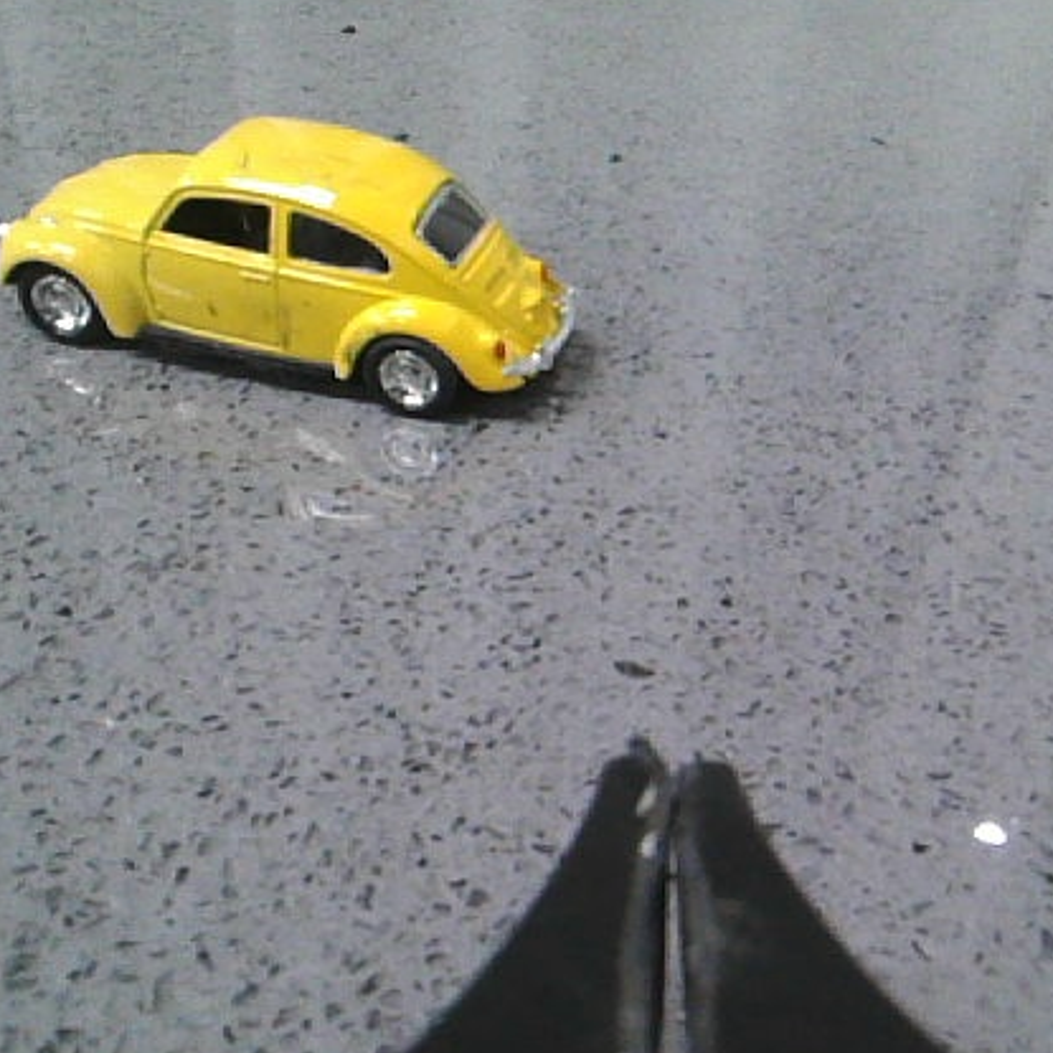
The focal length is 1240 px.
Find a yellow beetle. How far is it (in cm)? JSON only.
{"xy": [318, 242], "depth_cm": 22.8}
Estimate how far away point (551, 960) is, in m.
0.079
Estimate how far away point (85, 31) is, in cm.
37.9
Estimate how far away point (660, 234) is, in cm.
32.2
